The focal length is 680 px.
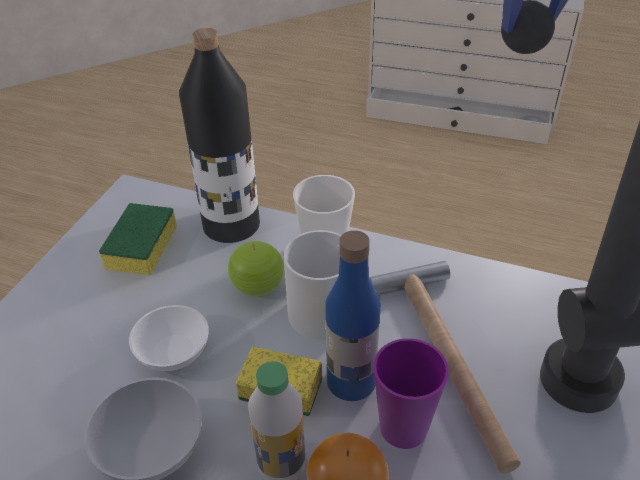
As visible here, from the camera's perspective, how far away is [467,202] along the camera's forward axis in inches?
98.31

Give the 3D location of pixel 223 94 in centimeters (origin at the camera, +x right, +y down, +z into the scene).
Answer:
(-12.2, -18.4, 86.0)

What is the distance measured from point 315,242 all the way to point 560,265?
1.59 metres

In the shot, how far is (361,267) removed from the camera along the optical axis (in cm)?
68.1

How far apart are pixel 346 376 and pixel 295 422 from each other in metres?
0.12

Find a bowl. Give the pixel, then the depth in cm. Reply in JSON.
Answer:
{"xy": [169, 337], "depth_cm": 88.0}

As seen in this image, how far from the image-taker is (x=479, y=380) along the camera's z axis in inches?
32.54

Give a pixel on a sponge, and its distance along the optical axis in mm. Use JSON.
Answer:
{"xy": [138, 239], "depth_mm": 971}

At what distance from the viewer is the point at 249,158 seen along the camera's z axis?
37.27 inches

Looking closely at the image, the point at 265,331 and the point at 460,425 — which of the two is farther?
the point at 265,331

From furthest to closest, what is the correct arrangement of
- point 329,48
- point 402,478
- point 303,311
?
point 329,48 → point 303,311 → point 402,478

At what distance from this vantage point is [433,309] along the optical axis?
880 mm

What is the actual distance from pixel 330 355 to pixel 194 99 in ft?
1.19

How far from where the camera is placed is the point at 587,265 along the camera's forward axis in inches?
88.42

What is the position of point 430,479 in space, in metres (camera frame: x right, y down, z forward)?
(0.119, 0.258, 0.733)

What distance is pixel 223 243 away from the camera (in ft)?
3.33

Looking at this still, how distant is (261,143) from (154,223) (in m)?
1.84

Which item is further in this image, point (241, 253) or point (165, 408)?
point (241, 253)

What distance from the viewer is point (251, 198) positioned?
3.240ft
